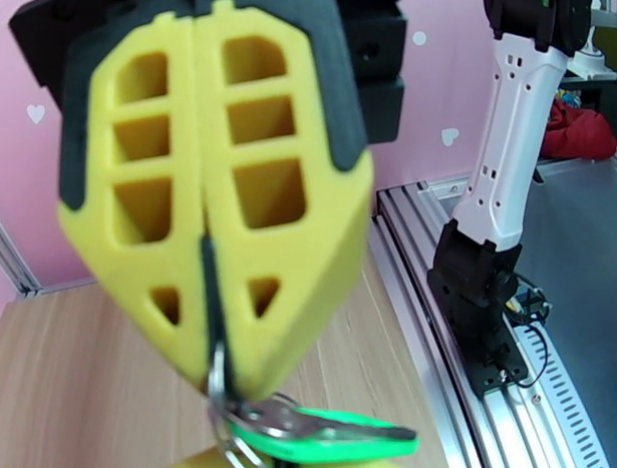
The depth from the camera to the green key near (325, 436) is 2.5 inches.
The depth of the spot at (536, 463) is 12.9 inches.
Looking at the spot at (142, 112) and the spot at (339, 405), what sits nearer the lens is the spot at (142, 112).
